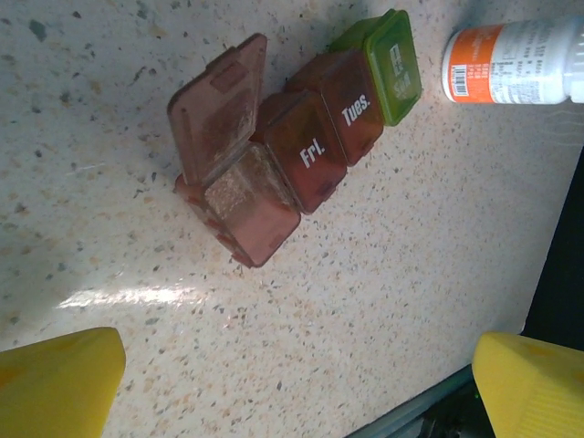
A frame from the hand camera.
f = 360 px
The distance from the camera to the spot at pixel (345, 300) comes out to 20.7 centimetres.
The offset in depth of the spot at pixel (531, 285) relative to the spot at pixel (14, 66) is 48.2 centimetres.
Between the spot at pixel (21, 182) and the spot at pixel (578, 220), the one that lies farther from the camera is the spot at pixel (578, 220).
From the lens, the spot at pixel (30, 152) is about 9.1 centimetres away.
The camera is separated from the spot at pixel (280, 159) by 11.8 centimetres.
